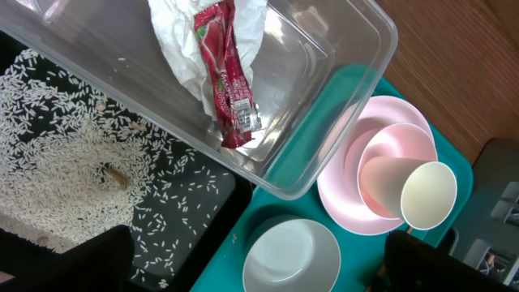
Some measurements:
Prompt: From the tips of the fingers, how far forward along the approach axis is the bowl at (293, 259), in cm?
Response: Approximately 17.4 cm

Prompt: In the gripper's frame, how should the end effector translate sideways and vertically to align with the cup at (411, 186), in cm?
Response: 15.9 cm right, 8.6 cm down

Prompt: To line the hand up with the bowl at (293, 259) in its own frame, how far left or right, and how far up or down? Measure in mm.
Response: 43 mm right, 213 mm down

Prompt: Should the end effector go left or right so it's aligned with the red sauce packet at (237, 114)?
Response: Left

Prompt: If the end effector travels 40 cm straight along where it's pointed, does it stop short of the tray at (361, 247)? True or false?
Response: False

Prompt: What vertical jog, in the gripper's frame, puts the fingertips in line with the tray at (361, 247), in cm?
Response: 22.6 cm down

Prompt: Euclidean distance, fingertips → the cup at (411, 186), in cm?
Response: Approximately 24.0 cm

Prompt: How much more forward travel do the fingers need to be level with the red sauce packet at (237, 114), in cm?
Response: Approximately 18.6 cm

